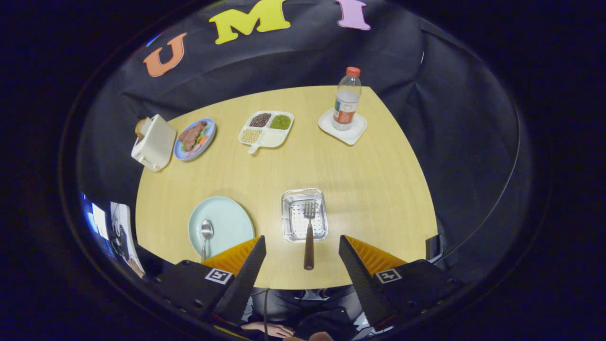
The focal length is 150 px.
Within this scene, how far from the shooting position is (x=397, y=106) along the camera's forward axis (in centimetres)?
78.7

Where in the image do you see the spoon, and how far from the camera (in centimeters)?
(206, 235), 30.6 centimeters

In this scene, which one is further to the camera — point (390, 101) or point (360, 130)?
point (390, 101)

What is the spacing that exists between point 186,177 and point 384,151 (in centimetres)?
65.7

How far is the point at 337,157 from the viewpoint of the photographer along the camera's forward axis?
1.353 feet

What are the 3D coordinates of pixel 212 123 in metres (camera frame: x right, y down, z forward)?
(-0.365, -0.227, 0.476)

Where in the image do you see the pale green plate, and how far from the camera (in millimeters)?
(223, 225), 330 millimeters

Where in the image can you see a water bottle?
[346,98]

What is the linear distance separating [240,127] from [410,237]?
2.175 feet

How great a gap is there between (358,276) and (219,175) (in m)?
0.446

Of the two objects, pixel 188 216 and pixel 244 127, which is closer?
pixel 188 216

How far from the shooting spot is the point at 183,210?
1.140 feet

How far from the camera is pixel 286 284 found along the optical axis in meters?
0.262

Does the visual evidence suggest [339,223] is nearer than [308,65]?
Yes

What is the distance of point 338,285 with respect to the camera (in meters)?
0.255

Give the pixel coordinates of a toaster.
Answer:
[152,142]

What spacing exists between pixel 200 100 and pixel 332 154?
32.60 inches

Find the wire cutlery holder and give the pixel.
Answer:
(305, 216)

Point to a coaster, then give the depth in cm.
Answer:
(342,128), 43.3 cm

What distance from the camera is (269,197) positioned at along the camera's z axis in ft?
1.212

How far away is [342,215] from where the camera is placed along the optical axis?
337 mm

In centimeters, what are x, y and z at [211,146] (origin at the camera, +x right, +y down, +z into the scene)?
(-34.1, -11.6, 45.8)

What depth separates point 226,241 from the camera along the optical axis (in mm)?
310
